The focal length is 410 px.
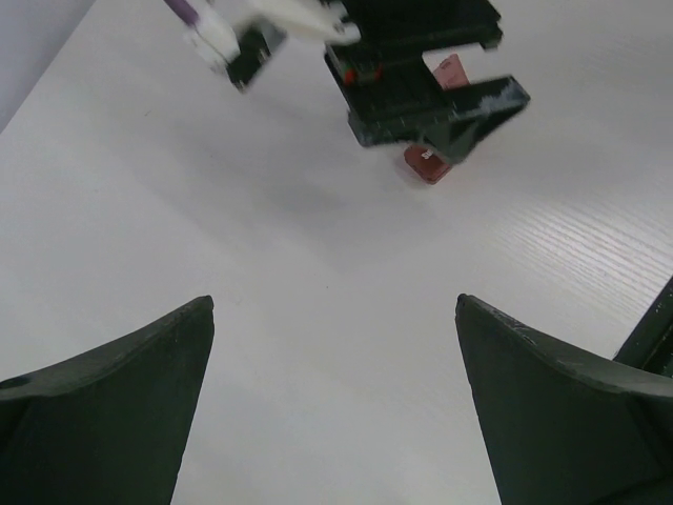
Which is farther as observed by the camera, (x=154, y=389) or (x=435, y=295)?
(x=435, y=295)

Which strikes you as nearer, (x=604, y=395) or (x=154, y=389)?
(x=604, y=395)

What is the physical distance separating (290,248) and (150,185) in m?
0.18

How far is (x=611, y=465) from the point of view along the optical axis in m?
0.06

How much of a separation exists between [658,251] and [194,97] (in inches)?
18.75

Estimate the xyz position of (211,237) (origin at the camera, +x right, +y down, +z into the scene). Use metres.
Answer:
(-0.133, -0.019, 0.427)

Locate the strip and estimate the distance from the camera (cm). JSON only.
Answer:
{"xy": [431, 166], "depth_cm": 35.8}

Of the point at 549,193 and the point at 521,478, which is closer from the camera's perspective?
the point at 521,478

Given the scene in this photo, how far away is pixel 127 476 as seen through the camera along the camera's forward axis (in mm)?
92

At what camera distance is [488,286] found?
35.4 centimetres

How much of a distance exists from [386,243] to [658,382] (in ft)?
1.02

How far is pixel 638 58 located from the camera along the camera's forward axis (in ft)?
1.16

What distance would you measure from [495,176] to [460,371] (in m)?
0.17

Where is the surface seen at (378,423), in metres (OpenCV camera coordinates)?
(0.033, 0.146, 0.357)

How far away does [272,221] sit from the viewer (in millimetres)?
413

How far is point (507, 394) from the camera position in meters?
0.10

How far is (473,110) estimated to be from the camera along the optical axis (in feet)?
0.72

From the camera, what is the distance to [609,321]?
0.33 metres
